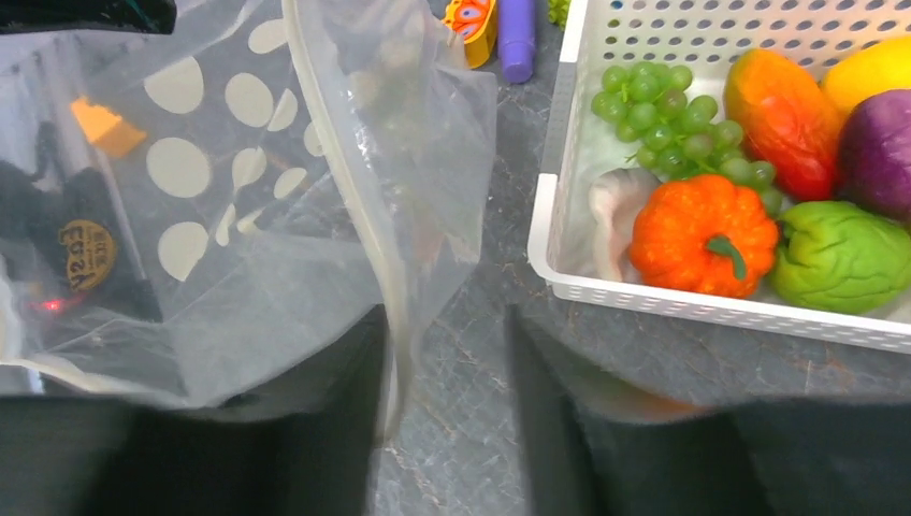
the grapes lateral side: right
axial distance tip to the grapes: 192 millimetres
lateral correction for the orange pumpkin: right
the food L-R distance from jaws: right 207 millimetres
